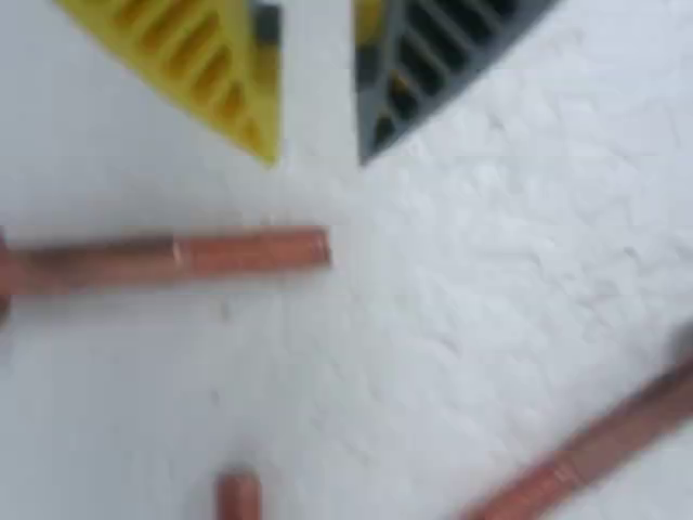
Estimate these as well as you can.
From the lens, point column 683, row 441 is about 19 centimeters away.
A string stretched from point column 683, row 441 to point column 433, row 455 would measure 10 centimeters.
In this image, the depth of point column 433, row 455 is roughly 19 centimeters.
The camera is separated from point column 393, row 459 by 20 centimeters.
From the viewpoint of this photo, point column 571, row 380 is 20 centimeters away.
Measured point to point, point column 655, row 467 and point column 393, row 459 are 10 centimeters apart.
From where the picture was taken, point column 567, row 434 is about 19 centimeters away.
